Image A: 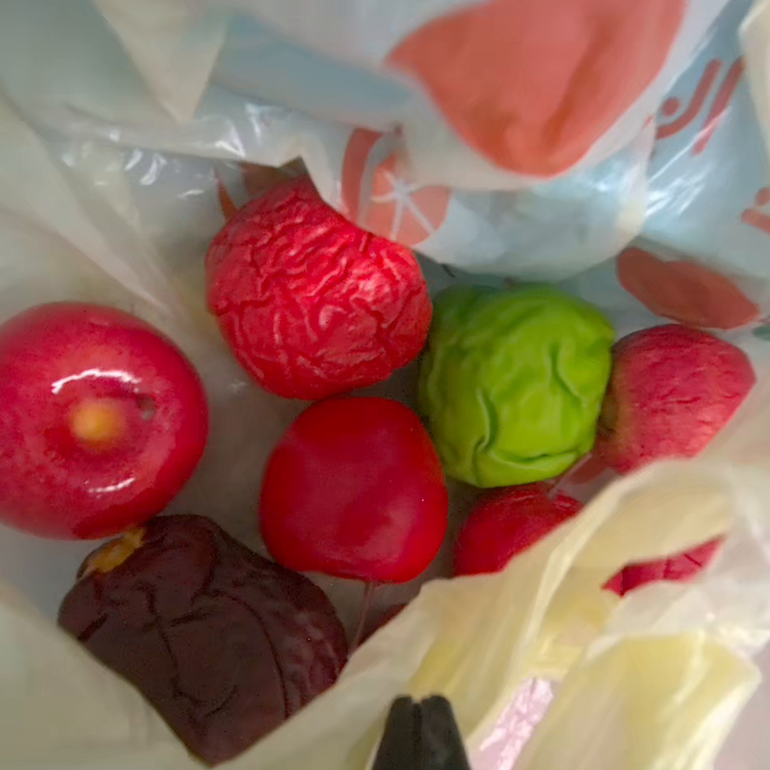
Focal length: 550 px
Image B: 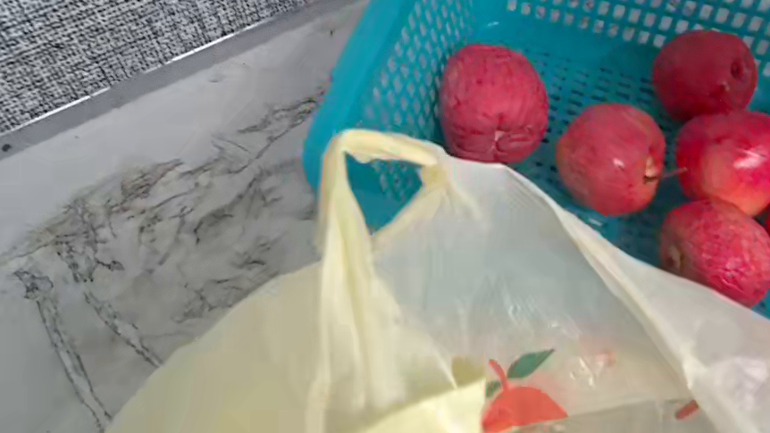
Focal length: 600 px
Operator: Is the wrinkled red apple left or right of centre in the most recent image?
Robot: right
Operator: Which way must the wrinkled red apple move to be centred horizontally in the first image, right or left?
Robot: left
